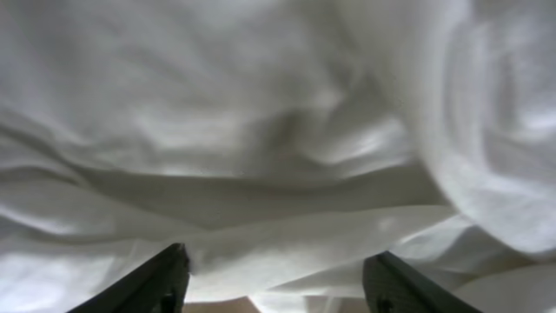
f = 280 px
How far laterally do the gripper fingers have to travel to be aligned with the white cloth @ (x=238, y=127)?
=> Close to 1.2 centimeters to the left.
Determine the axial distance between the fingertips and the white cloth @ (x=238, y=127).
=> 1.7 centimeters forward.
